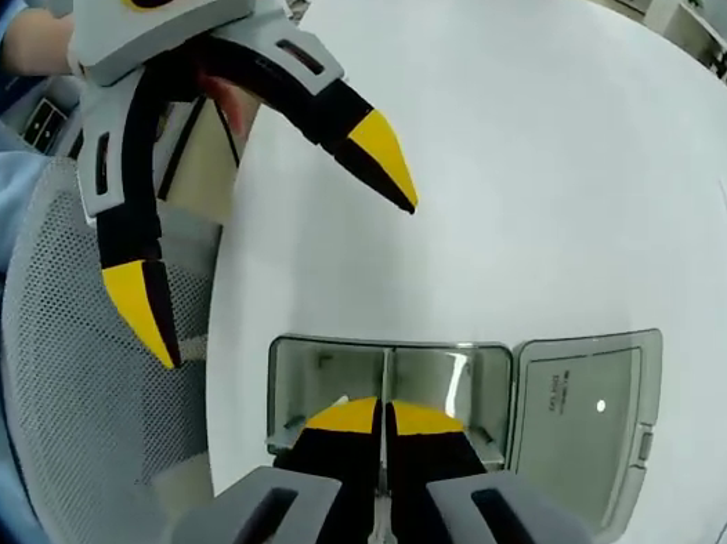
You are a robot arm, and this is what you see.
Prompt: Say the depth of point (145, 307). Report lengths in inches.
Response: 3.5

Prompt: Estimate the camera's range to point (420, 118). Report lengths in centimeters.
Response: 20.8

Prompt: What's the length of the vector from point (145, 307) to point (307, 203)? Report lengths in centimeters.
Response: 13.8

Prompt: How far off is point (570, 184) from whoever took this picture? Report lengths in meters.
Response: 0.173

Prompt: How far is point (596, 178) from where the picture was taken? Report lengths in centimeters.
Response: 17.0

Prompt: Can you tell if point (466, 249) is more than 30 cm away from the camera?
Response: No.

